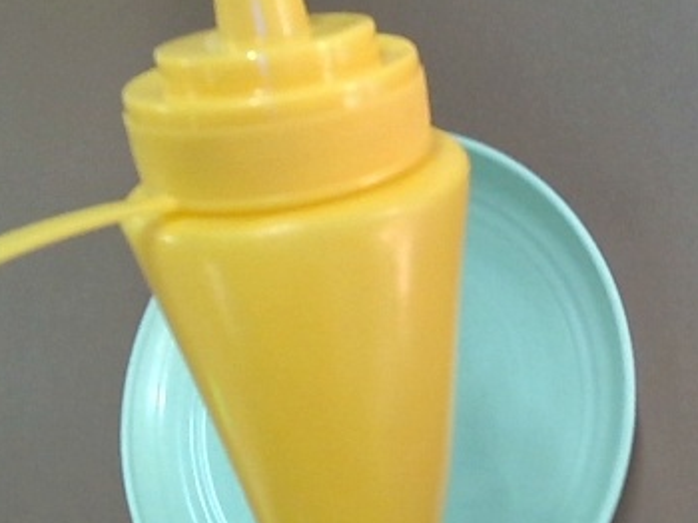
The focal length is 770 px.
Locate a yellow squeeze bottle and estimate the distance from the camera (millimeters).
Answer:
(316, 392), 96 millimeters

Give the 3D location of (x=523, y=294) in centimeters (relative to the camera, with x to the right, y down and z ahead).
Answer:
(6.1, 1.1, 26.5)

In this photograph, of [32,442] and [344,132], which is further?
[32,442]

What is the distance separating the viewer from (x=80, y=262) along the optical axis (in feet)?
1.264

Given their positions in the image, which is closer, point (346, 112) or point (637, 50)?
point (346, 112)

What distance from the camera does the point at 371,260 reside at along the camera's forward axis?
91 mm

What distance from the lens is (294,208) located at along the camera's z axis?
0.298 feet

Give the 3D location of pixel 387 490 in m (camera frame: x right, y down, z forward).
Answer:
(0.005, 0.031, 0.102)

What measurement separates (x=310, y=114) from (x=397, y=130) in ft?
0.035

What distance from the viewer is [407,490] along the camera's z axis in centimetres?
10.4

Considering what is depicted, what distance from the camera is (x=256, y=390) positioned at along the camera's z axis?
0.320 feet

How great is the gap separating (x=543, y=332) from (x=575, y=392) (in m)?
0.024

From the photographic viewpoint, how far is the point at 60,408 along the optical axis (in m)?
0.365

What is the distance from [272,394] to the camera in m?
0.097

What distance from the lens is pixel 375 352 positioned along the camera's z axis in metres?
0.095

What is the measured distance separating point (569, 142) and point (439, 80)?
0.063 metres

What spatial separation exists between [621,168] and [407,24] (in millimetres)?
116

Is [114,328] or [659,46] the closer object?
[659,46]
